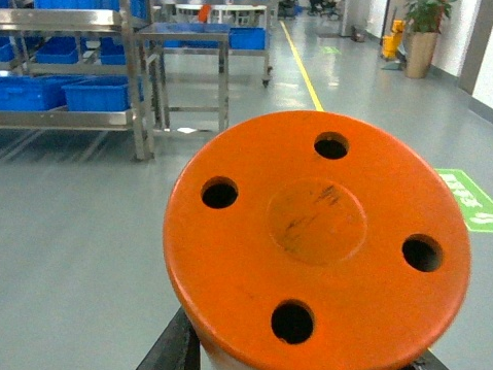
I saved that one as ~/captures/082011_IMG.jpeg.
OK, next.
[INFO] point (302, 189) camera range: 6.5 cm
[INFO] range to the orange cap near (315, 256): 6.2 cm
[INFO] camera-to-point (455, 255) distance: 6.3 cm
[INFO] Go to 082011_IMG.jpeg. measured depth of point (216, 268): 6.1 cm
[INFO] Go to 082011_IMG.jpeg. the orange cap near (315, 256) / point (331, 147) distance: 2.2 cm
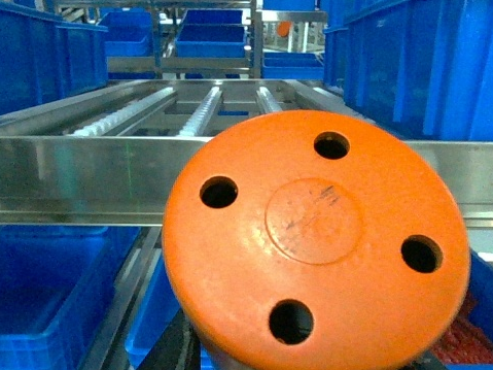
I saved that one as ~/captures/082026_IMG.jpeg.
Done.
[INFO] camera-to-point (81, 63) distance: 103.7 cm
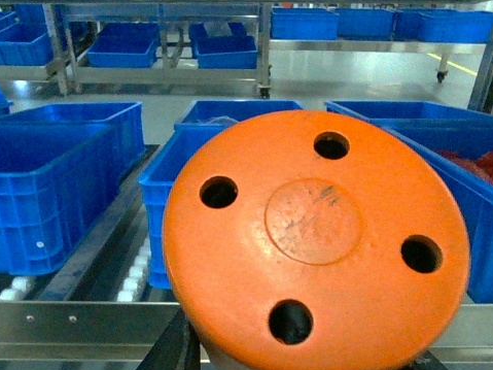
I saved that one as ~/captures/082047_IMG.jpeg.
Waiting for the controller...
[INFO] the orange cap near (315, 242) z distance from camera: 6.5 cm
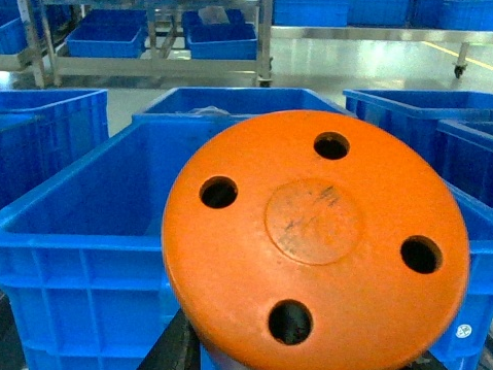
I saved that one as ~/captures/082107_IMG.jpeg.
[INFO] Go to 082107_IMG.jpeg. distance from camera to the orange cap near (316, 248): 6.2 cm
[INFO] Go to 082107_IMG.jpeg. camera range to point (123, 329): 23.9 cm
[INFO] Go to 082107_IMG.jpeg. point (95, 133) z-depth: 96.0 cm
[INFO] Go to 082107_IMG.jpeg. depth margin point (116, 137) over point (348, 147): 42.1 cm
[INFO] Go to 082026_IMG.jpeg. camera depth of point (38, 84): 76.2 cm
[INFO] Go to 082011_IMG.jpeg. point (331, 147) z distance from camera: 7.4 cm
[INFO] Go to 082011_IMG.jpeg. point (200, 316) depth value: 5.9 cm
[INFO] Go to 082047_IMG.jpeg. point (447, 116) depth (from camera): 122.2 cm
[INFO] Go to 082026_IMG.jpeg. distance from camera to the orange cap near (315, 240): 6.4 cm
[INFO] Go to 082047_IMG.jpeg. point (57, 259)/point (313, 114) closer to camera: Point (313, 114)
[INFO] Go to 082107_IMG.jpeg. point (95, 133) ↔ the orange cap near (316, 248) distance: 97.6 cm
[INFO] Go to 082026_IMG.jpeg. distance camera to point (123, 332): 94.9 cm
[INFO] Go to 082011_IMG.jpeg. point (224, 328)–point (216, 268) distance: 0.9 cm
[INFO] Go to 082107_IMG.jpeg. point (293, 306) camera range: 6.0 cm
